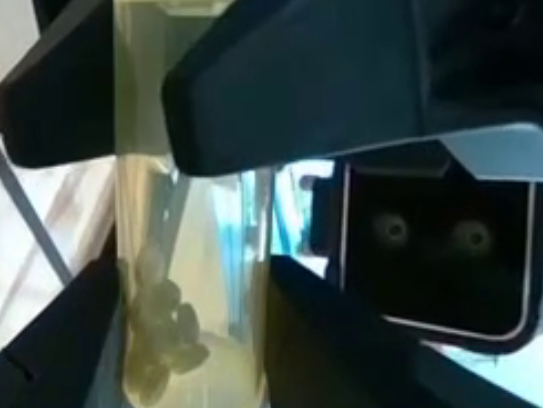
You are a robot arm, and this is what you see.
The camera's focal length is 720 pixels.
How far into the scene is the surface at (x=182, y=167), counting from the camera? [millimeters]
Maybe 99 millimeters.
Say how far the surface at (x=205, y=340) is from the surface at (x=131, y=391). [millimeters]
13 millimeters or so.
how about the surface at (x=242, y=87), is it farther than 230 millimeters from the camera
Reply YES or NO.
NO
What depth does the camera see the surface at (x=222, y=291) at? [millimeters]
Roughly 105 millimeters.
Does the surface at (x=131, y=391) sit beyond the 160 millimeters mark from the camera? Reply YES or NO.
NO
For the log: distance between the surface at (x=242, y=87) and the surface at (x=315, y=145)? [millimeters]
Estimated: 16 millimeters.
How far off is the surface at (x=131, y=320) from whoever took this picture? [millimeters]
Approximately 101 millimeters.
